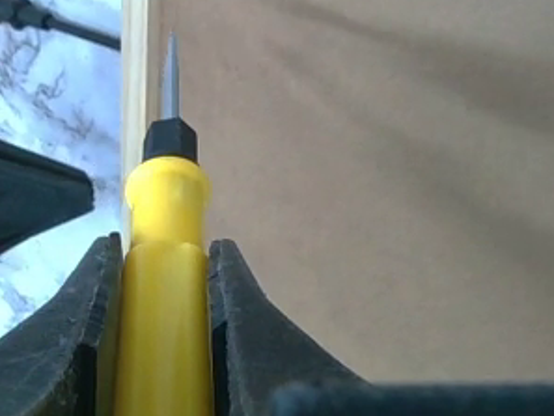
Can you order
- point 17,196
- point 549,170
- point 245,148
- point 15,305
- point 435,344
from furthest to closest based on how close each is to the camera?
point 15,305 > point 17,196 > point 245,148 > point 435,344 > point 549,170

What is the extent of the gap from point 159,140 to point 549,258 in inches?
4.11

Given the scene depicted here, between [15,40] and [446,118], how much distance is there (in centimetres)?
26.5

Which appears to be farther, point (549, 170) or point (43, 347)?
point (549, 170)

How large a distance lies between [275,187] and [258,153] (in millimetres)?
13

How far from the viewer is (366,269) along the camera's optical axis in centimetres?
23.7

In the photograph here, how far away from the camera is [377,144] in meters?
0.219

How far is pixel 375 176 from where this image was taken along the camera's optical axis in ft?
0.732

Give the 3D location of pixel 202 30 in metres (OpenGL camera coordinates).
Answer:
(-0.026, 0.062, -0.250)

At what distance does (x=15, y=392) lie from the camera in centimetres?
7.4

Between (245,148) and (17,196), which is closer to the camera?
(245,148)

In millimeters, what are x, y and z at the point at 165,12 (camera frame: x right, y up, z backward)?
(-41, 71, -259)

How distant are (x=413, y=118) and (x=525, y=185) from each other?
35mm

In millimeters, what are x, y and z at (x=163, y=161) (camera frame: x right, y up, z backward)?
(-25, 10, -157)

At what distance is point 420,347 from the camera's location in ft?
0.766

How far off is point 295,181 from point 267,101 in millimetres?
28

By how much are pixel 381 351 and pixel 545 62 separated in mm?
109

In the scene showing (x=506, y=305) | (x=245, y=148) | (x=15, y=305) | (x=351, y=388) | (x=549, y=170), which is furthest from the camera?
(x=15, y=305)

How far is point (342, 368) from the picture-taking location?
0.083 metres

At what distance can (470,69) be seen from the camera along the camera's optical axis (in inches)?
7.56

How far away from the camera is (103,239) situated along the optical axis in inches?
5.43

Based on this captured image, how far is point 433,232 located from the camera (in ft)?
0.709

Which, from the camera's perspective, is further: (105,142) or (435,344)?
(105,142)
